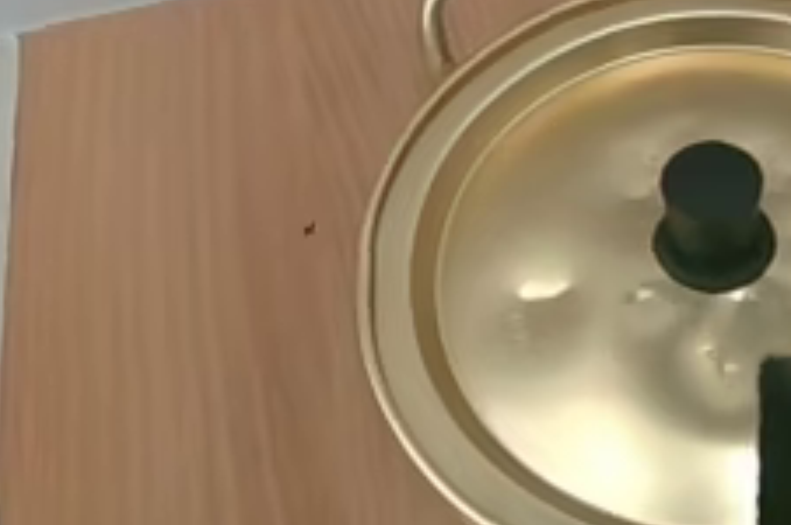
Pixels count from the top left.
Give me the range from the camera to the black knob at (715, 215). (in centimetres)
29.5 cm

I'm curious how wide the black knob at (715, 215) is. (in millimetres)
24 mm

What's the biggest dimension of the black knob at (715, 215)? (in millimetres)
34 mm

